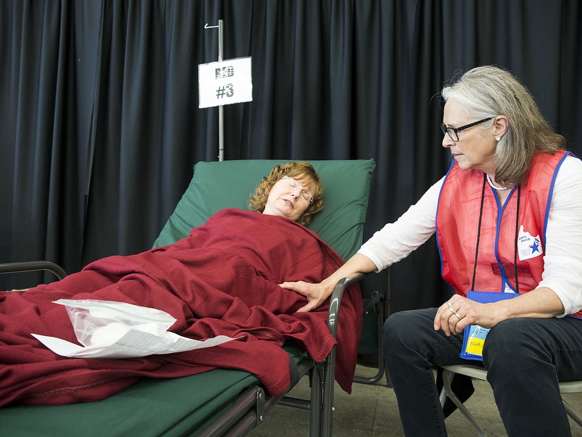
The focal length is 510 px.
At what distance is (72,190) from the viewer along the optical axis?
10.1 feet

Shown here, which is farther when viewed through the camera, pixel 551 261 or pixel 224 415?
pixel 551 261

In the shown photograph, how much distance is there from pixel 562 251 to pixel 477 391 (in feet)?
4.06

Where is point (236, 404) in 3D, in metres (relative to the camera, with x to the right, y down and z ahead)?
(-0.10, 0.32, 0.90)

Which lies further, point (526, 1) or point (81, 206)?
point (81, 206)

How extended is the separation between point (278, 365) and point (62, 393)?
41 cm

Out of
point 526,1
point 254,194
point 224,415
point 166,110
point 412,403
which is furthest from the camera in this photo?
point 166,110

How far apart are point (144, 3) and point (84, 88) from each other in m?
0.61

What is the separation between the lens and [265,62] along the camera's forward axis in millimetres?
2788

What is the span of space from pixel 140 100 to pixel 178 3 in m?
0.59

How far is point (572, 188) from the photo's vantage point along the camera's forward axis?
122 centimetres

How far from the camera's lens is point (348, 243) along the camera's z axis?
1914 millimetres

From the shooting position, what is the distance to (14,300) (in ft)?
3.42

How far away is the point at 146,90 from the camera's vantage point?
9.81 ft

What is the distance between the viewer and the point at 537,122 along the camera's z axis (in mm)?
1338

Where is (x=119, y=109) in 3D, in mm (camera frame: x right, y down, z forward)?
(-1009, -641, 3040)

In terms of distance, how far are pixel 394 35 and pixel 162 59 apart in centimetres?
134

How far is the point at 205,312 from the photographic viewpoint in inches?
46.6

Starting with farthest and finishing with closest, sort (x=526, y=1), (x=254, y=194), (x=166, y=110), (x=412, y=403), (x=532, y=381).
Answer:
(x=166, y=110) → (x=526, y=1) → (x=254, y=194) → (x=412, y=403) → (x=532, y=381)

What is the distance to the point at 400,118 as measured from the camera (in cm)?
265

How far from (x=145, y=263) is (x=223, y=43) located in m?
1.97

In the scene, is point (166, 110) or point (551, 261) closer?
point (551, 261)

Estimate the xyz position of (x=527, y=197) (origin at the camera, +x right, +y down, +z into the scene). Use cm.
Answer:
(60, -5, 129)
